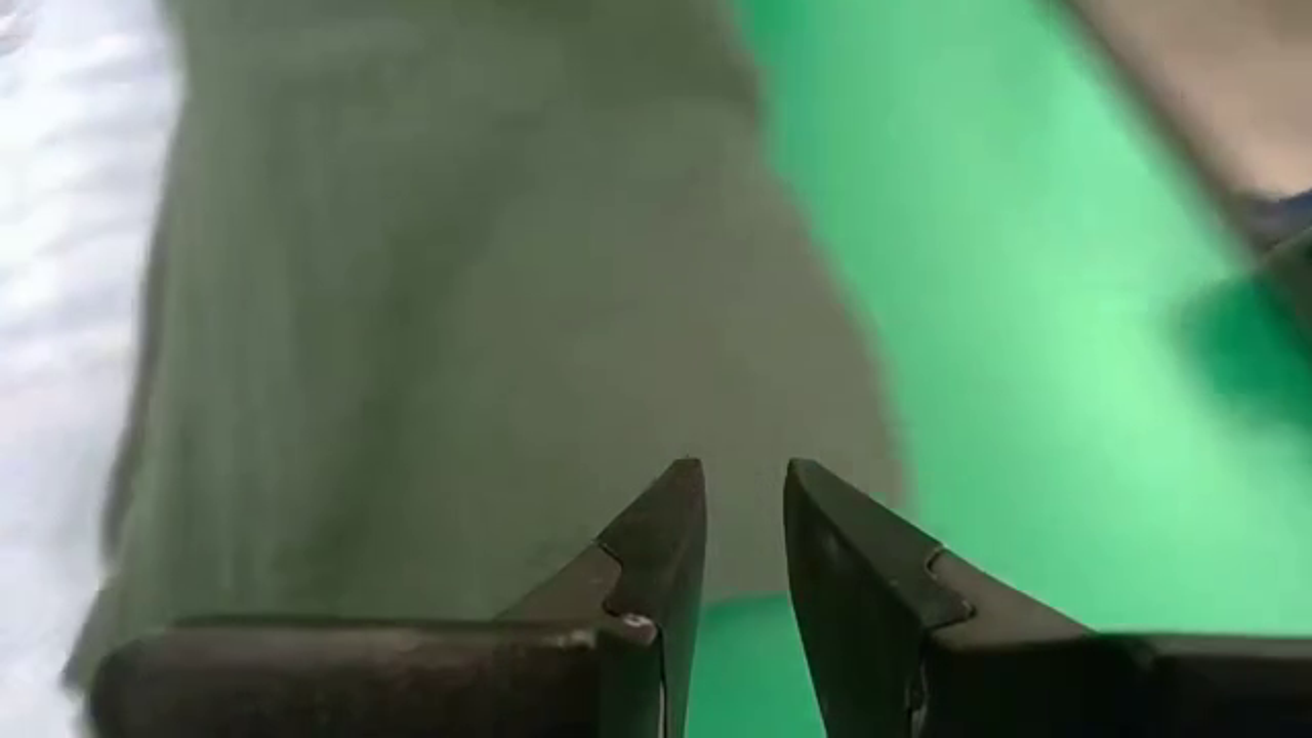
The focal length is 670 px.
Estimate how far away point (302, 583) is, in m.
0.152
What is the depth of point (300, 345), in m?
0.173
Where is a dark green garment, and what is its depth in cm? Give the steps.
Pixel: (495, 306)
Edge pixels: (145, 339), (812, 250)
Span in pixels = sqrt((812 - 145)^2 + (339 - 250)^2) = 673 px
Actual span ≈ 19.7 cm
Distance = focal length * actual span / span in pixels = 670 * 19.7 / 673 = 19.6 cm
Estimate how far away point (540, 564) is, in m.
0.165
